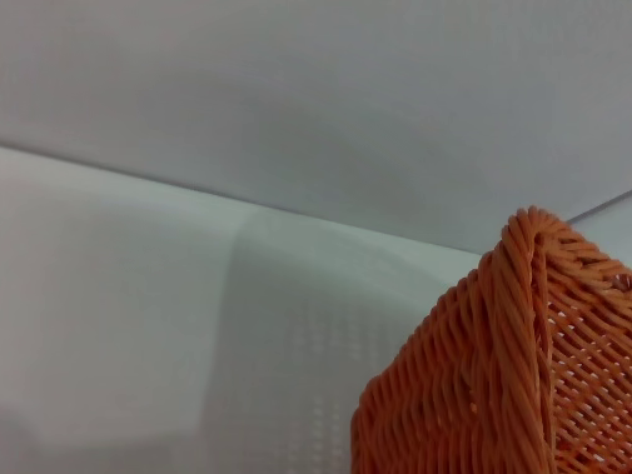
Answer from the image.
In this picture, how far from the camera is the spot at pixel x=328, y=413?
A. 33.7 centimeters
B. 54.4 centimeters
A
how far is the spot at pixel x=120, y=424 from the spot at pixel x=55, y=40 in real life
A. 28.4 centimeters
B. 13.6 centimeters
B
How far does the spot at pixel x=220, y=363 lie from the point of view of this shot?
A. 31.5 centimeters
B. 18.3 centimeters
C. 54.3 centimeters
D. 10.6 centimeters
A
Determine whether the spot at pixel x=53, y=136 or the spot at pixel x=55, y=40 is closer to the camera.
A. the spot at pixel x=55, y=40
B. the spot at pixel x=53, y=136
A
